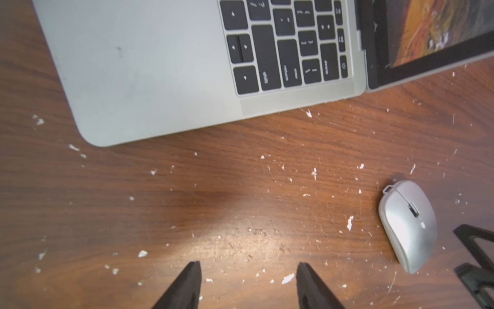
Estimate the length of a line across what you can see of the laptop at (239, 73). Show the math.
True size ≈ 24.4 cm
Edges: (58, 73), (432, 73)
Size in pixels = 432 − 58 = 374 px
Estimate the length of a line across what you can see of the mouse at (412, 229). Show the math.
True size ≈ 10.1 cm
Edges: (393, 184), (426, 260)
Size in pixels = √((426 − 393)² + (260 − 184)²) = 83 px
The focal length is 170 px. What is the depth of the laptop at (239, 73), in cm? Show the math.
Distance = focal length × true size / size in pixels = 170 × 24.4 / 374 = 11.1 cm
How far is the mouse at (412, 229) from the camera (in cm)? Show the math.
Distance = focal length × true size / size in pixels = 170 × 10.1 / 83 = 20.7 cm
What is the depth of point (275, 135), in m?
0.156
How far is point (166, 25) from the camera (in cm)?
11.3
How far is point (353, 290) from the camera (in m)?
0.207
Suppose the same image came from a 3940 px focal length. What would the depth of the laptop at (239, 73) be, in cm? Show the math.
Distance = focal length × true size / size in pixels = 3940 × 24.4 / 374 = 257.0 cm
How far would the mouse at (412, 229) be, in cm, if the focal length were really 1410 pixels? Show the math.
Distance = focal length × true size / size in pixels = 1410 × 10.1 / 83 = 171.6 cm
